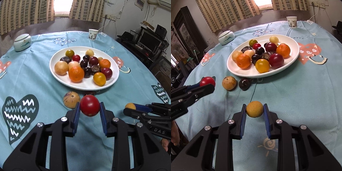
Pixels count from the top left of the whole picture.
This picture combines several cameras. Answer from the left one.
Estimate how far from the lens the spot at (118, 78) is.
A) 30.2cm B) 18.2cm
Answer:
A)
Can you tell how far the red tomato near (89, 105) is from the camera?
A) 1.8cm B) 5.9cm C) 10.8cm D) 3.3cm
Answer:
C)
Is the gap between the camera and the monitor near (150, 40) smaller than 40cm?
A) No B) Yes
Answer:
A)
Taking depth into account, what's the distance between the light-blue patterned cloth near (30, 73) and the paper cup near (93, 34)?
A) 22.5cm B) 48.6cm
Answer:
B)
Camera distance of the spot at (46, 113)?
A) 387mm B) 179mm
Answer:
B)
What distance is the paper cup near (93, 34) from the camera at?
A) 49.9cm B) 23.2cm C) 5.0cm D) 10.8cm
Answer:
A)
